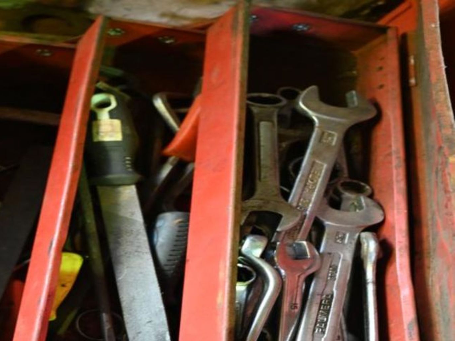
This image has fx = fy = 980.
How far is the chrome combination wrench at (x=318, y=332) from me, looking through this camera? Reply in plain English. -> The depth at the chrome combination wrench at (x=318, y=332) is 1.013 meters.
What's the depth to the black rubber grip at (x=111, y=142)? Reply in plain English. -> The black rubber grip at (x=111, y=142) lies at roughly 1.105 meters from the camera.
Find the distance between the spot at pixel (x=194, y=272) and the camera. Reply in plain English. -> The camera is separated from the spot at pixel (x=194, y=272) by 0.980 meters.
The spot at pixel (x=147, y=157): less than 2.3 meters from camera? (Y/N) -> Y
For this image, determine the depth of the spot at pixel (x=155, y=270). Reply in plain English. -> The spot at pixel (x=155, y=270) is at a depth of 1.065 meters.
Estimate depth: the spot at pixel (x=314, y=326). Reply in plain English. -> Looking through the camera, the spot at pixel (x=314, y=326) is about 1.015 meters away.
